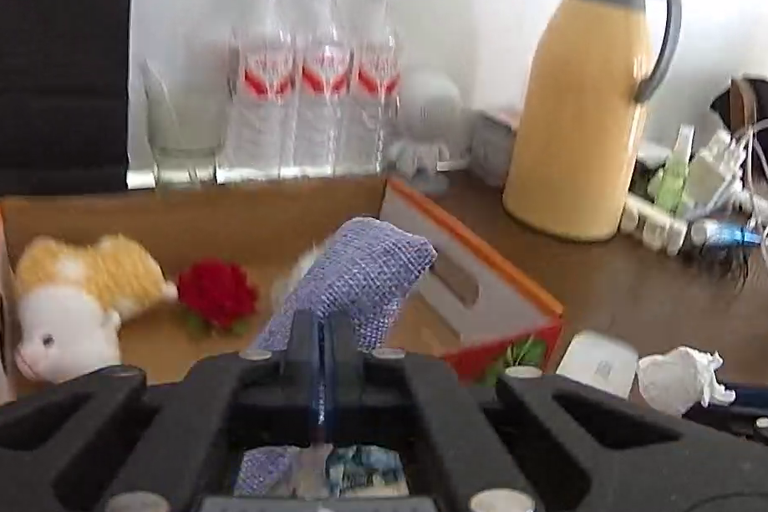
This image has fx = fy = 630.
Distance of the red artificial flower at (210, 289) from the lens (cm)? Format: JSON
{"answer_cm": 42.5}
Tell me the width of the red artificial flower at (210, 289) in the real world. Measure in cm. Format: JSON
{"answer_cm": 4.8}
